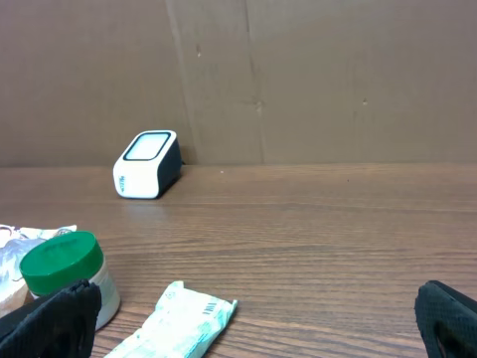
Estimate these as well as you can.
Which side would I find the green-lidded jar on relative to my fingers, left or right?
Left.
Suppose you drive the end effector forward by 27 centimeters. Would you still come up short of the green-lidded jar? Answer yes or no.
No.
